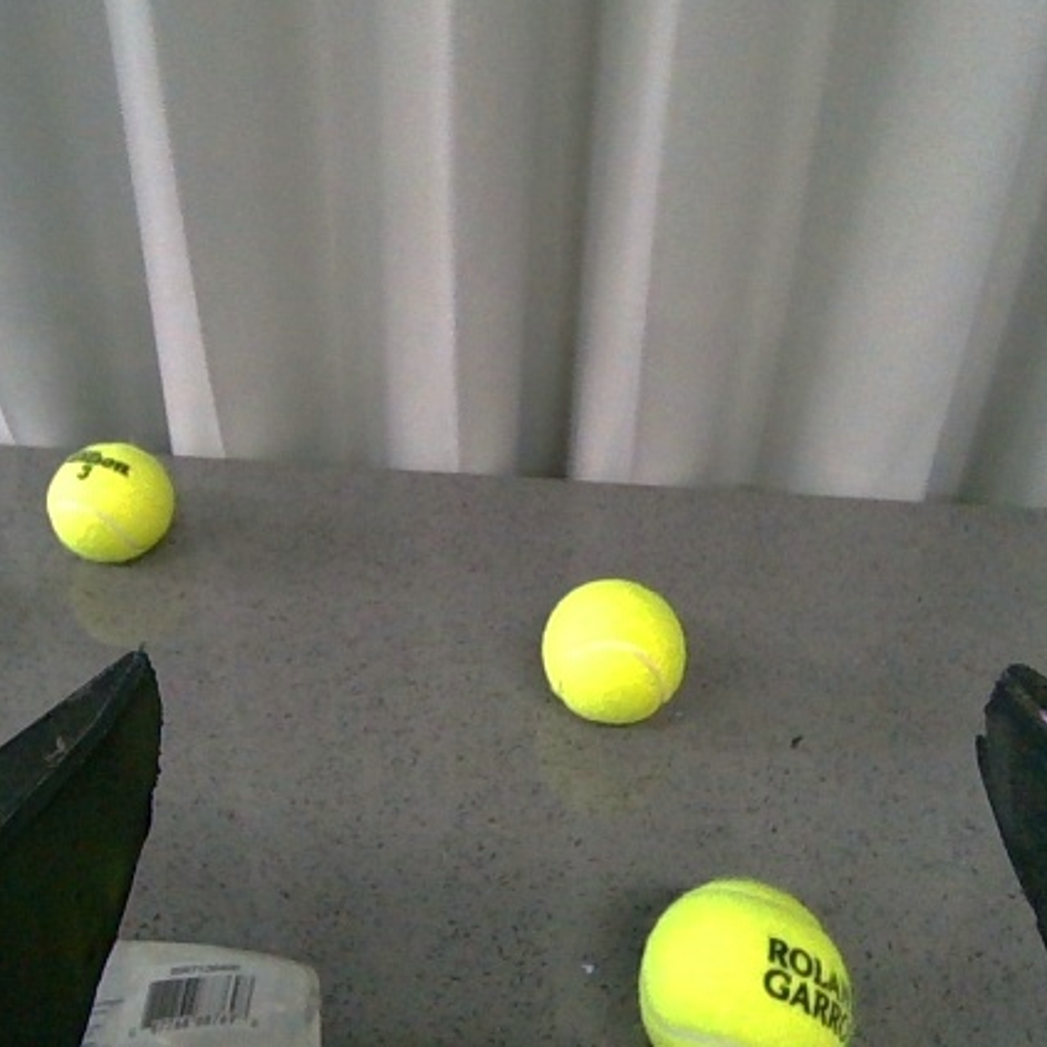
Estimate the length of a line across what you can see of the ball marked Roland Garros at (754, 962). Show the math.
True span ≈ 6.3 cm
Edges: (642, 962), (845, 962)
Apparent span = 845 − 642 = 203 px
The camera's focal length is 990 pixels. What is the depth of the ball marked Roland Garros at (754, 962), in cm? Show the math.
Depth = focal length × true span ÷ apparent span = 990 × 6.3 ÷ 203 = 30.7 cm
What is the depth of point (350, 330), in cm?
66.5
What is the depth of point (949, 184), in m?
0.555
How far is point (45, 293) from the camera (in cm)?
66.2
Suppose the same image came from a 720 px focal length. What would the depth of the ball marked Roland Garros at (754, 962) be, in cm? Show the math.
Depth = focal length × true span ÷ apparent span = 720 × 6.3 ÷ 203 = 22.3 cm
